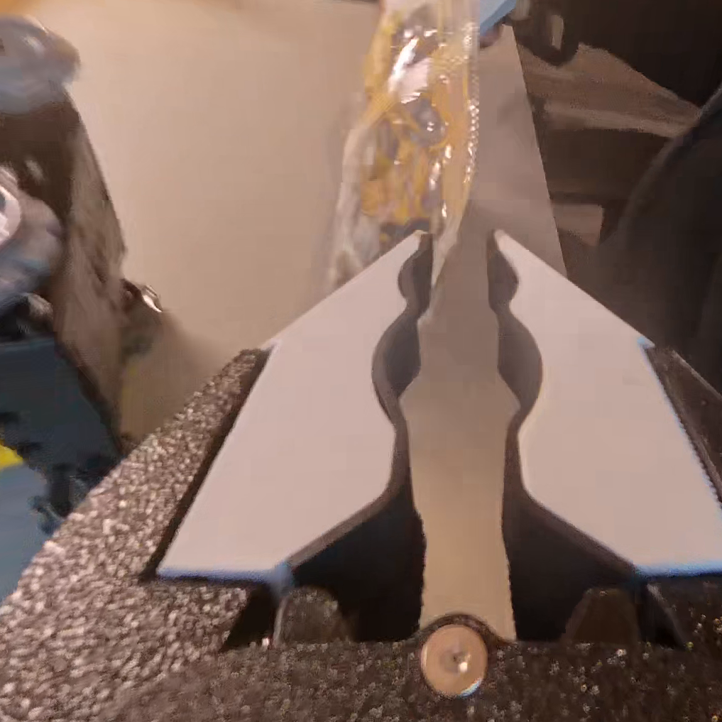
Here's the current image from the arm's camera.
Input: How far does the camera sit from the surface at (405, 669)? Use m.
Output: 0.055 metres
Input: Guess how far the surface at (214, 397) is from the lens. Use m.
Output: 0.093 metres
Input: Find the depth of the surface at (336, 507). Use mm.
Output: 74 millimetres
